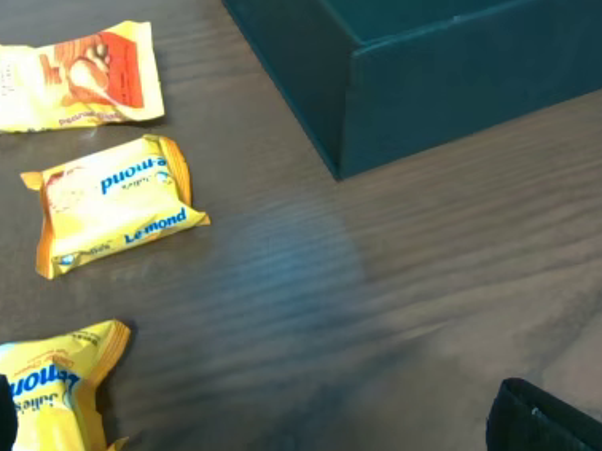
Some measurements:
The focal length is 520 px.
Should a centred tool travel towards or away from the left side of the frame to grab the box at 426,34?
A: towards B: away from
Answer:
B
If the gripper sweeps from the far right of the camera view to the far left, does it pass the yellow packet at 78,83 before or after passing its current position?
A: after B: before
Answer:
A
